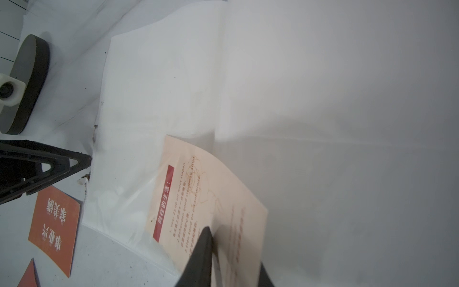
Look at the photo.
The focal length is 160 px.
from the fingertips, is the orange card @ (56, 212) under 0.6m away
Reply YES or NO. YES
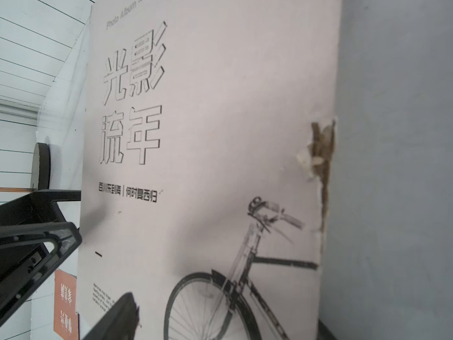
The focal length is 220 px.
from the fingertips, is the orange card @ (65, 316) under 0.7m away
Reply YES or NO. YES
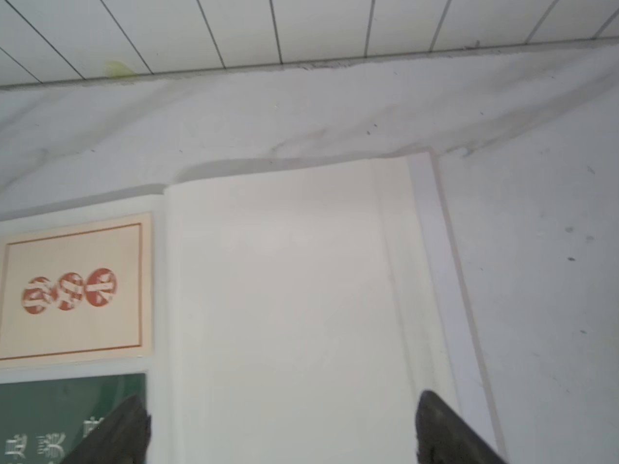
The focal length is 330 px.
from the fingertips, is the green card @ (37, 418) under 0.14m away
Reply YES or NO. NO
